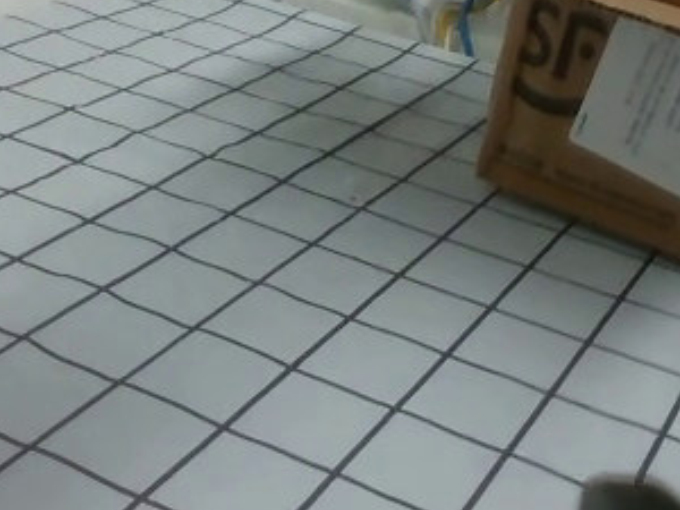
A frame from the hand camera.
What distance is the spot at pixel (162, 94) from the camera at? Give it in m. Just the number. 0.802
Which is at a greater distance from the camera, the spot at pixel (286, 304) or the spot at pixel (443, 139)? spot at pixel (443, 139)
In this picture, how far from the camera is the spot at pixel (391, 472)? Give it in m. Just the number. 0.453
